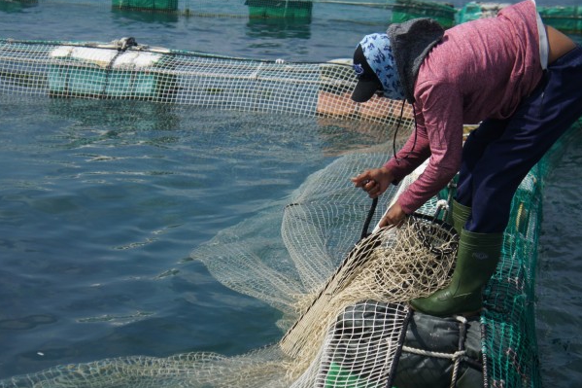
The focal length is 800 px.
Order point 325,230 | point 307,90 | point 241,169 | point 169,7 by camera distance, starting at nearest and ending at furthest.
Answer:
point 325,230
point 241,169
point 307,90
point 169,7

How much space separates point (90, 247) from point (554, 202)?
4.17m

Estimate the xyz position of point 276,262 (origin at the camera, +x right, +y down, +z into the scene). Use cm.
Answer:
(-10, 46, 537)

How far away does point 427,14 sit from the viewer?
1588 cm

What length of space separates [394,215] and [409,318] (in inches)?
17.9

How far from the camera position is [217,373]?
3806 millimetres

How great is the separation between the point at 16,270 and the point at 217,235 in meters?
1.41

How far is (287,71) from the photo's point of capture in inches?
378

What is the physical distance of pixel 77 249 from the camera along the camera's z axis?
5737mm

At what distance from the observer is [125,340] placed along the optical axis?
4622 millimetres

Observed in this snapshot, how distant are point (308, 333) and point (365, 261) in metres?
0.45

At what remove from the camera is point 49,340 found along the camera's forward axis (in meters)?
4.57

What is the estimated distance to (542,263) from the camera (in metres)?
6.02

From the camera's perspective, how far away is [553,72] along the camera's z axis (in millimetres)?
3317

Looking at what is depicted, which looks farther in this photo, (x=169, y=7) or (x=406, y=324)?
(x=169, y=7)

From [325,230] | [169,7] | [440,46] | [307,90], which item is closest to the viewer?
[440,46]

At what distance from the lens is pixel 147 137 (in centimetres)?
836

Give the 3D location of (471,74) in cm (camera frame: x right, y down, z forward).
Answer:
(72, -48, 321)

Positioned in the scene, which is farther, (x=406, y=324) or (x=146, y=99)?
(x=146, y=99)

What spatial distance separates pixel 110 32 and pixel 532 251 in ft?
38.3

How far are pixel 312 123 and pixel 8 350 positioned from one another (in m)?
5.26

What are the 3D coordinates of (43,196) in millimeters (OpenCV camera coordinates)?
(-2020, 24, 6556)

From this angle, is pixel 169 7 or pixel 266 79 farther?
pixel 169 7
